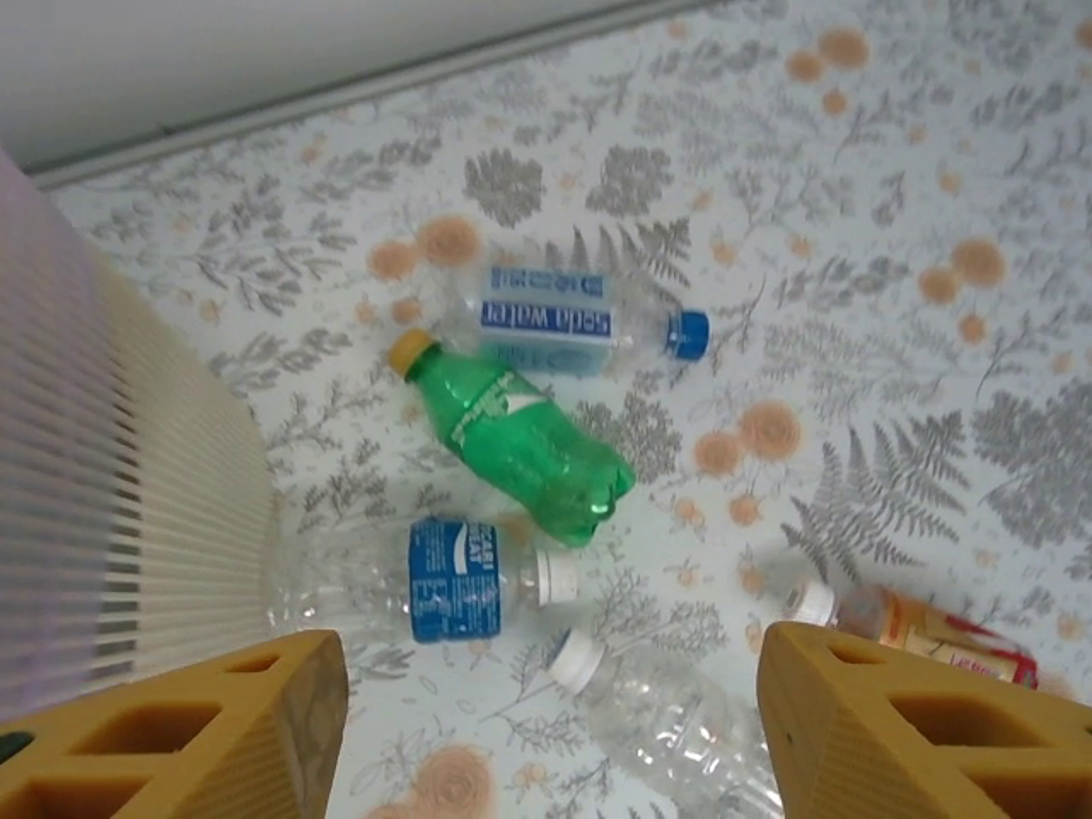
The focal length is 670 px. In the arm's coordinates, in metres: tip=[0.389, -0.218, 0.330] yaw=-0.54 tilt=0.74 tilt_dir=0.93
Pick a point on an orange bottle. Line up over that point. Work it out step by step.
Orange bottle: at (930, 621)
Where the gripper would land: (507, 627)
Offset right in the picture ≈ 0.232 m
Offset up in the picture ≈ -0.001 m
Picture right, in the arm's axes = (cos(yaw), sin(yaw)) = (cos(-0.54), sin(-0.54)) = (0.858, -0.514)
Picture up, in the arm's axes = (-sin(yaw), cos(yaw)) = (0.514, 0.858)
Move = offset right × picture right + offset up × picture up = 0.232 × (0.858, -0.514) + (-0.001) × (0.514, 0.858) = (0.199, -0.120) m
Goal = tip + move = (0.389, -0.218) + (0.199, -0.120) = (0.588, -0.338) m
Length of the move = √(0.199² + (-0.120)²) = 0.232 m
Lined up before moving (within 0.02 m)? 0.232 ≥ 0.02, so no
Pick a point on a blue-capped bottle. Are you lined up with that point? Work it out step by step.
Blue-capped bottle: at (565, 318)
Where the gripper would land: (507, 627)
Offset right in the picture ≈ 0.033 m
Offset up in the picture ≈ 0.171 m
Picture right, in the arm's axes = (cos(yaw), sin(yaw)) = (cos(-0.54), sin(-0.54)) = (0.858, -0.514)
Picture up, in the arm's axes = (-sin(yaw), cos(yaw)) = (0.514, 0.858)
Move = offset right × picture right + offset up × picture up = 0.033 × (0.858, -0.514) + 0.171 × (0.514, 0.858) = (0.116, 0.130) m
Goal = tip + move = (0.389, -0.218) + (0.116, 0.130) = (0.505, -0.088) m
Length of the move = √(0.116² + 0.130²) = 0.174 m
Lined up (within 0.02 m)? 0.174 ≥ 0.02, so no
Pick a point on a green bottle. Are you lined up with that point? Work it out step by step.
Green bottle: at (521, 441)
Where the gripper would land: (507, 627)
Offset right in the picture ≈ 0.006 m
Offset up in the picture ≈ 0.098 m
Picture right, in the arm's axes = (cos(yaw), sin(yaw)) = (cos(-0.54), sin(-0.54)) = (0.858, -0.514)
Picture up, in the arm's axes = (-sin(yaw), cos(yaw)) = (0.514, 0.858)
Move = offset right × picture right + offset up × picture up = 0.006 × (0.858, -0.514) + 0.098 × (0.514, 0.858) = (0.056, 0.081) m
Goal = tip + move = (0.389, -0.218) + (0.056, 0.081) = (0.445, -0.137) m
Length of the move = √(0.056² + 0.081²) = 0.098 m
Lined up (within 0.02 m)? 0.098 ≥ 0.02, so no
